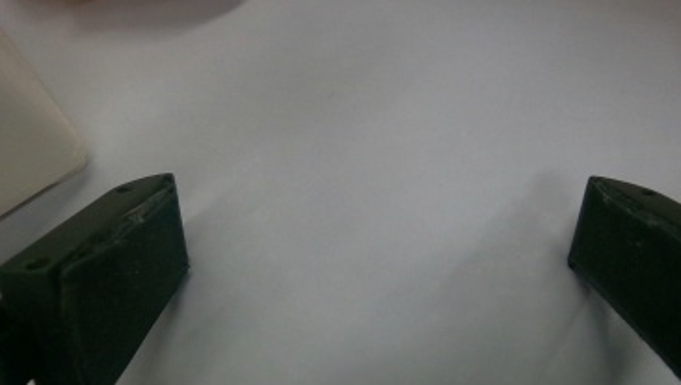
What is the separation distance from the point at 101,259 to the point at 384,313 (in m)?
0.06

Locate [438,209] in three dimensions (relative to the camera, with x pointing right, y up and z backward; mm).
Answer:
(25, -4, -103)

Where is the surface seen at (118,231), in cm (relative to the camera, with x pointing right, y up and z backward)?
(-3.4, -0.6, -6.3)

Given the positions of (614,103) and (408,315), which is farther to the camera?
(614,103)

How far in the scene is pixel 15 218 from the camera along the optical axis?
0.10 m

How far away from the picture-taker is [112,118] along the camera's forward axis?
0.11 meters

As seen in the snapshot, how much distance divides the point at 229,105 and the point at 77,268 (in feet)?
0.23

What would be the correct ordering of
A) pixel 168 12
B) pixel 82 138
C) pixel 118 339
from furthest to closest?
pixel 168 12 > pixel 82 138 > pixel 118 339

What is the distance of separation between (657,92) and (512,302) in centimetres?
8.3

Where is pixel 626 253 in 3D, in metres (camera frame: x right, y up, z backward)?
(0.054, -0.012, -0.074)

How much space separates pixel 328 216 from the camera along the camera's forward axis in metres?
0.10

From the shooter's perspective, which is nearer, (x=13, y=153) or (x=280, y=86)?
(x=13, y=153)

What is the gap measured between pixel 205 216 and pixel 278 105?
1.48 inches

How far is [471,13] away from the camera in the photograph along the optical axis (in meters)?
0.13

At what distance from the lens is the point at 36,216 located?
101mm

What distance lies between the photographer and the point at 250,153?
0.11 metres

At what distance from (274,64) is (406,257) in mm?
69

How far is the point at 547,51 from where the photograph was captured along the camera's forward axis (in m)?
0.12

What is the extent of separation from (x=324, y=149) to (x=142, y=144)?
0.05m

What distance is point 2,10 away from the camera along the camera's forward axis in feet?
0.43

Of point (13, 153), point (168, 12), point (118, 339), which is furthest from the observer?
point (168, 12)

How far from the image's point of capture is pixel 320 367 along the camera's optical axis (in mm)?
87
